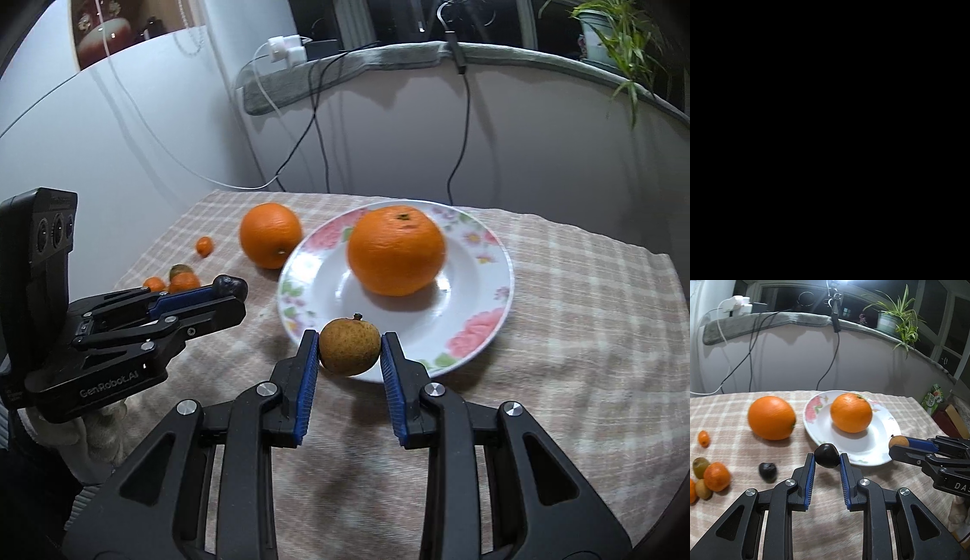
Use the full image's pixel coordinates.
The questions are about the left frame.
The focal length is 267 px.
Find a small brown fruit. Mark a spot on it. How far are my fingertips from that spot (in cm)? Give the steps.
Where the fingertips would meet: at (350, 345), depth ≈ 12.9 cm
Small brown fruit: at (350, 351), depth ≈ 10.7 cm
Forward = object depth − fingertip depth = 10.7 − 12.9 = -2.2 cm
Right of the fingertips ≈ 0.0 cm
Down from the fingertips ≈ -0.4 cm
Total distance = √(forward² + right² + down²) = √((-2.2)² + 0.0² + (-0.4)²) = 2.2 cm
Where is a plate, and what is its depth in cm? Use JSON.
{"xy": [496, 294], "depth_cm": 16.1}
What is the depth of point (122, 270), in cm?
35.9
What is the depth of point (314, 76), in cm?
37.1
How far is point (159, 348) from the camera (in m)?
0.098
